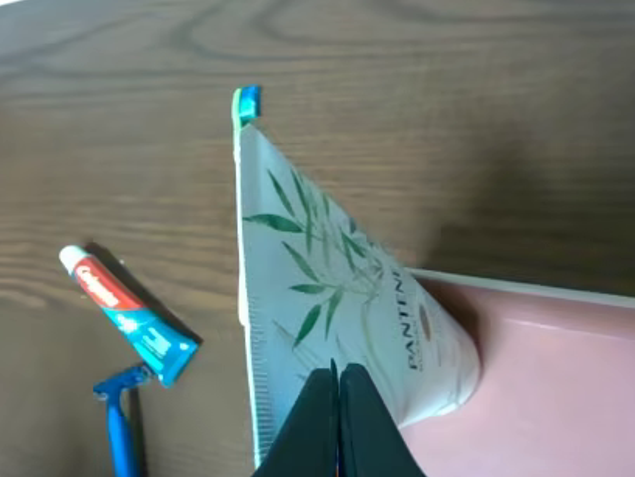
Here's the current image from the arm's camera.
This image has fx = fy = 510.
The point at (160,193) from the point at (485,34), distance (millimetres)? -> That's roughly 269 mm.
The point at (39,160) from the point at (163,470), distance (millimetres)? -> That's roughly 313 mm.
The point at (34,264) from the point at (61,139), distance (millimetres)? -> That's roughly 122 mm.
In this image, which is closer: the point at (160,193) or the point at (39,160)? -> The point at (160,193), it seems.
